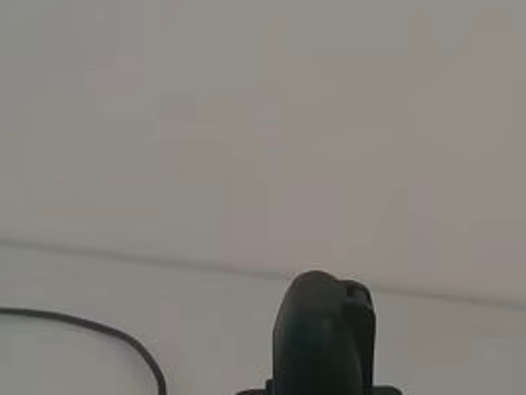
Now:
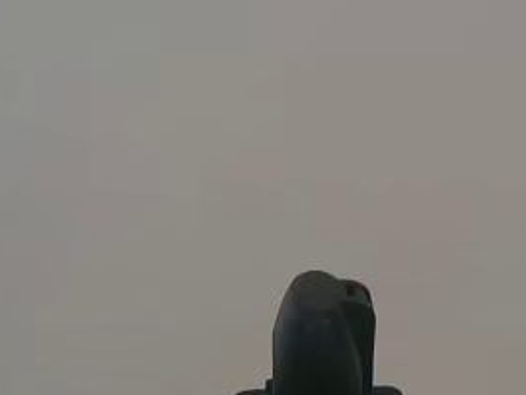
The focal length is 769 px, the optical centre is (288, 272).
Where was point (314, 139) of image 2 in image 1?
out of view
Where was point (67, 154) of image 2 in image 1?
out of view
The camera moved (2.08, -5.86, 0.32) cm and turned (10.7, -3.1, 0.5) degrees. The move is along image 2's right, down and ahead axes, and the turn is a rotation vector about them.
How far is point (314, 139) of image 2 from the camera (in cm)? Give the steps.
Match in image 1: out of view, so can't triangulate
Depth by eye ~ 49.5 cm
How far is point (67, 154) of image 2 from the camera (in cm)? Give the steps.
Match in image 1: out of view, so can't triangulate
Depth by eye ~ 54.5 cm
